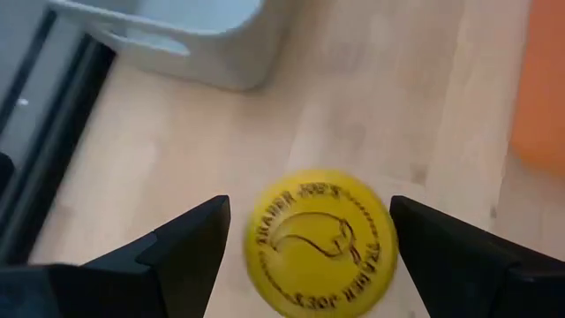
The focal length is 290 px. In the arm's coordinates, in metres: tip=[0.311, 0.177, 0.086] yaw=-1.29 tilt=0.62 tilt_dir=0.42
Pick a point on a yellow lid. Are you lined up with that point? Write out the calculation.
Yellow lid: at (320, 243)
Where the gripper would land if it went straight down: (311, 211)
Offset right in the image ≈ 0.003 m
Offset up in the image ≈ -0.011 m
Image right, in the arm's axes = (cos(yaw), sin(yaw)) = (cos(-1.29), sin(-1.29)) = (0.277, -0.961)
Image up, in the arm's axes = (-sin(yaw), cos(yaw)) = (0.961, 0.277)
Move = offset right × image right + offset up × image up = 0.003 × (0.277, -0.961) + (-0.011) × (0.961, 0.277) = (-0.010, -0.006) m
New position = tip + move = (0.311, 0.177) + (-0.010, -0.006) = (0.301, 0.171) m
Distance to move = √((-0.010)² + (-0.006)²) = 0.012 m
Lined up (within 0.02 m)? 0.012 < 0.02, so yes
